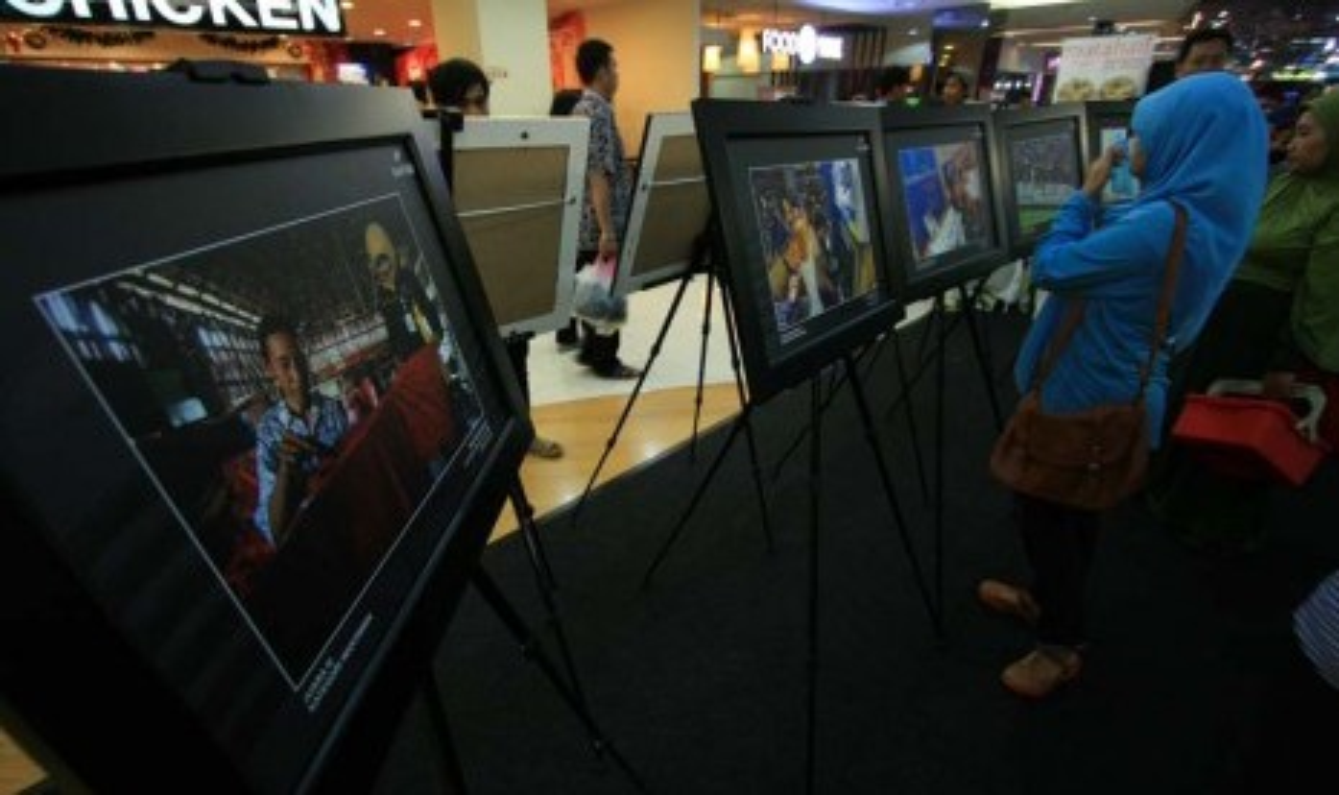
### Camera-to-brown handbag range (centimeters)? Format: JSON
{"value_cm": 214}

### Estimate the camera's range to the framed photograph at pixel (799, 231). In centimeters, please. Format: JSON
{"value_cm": 176}

### Of the spot at (1207, 110) and the black trousers at pixel (1058, 566), which sits deeper in the scene? Format: JSON
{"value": "black trousers at pixel (1058, 566)"}

### How much deeper does the spot at (1101, 453) sit in the image than the spot at (21, 514) (centimeters)? Format: JSON
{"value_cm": 144}

### Find the distance between the spot at (182, 180) and the camera. In centimeters, please. Format: JSON
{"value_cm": 85}

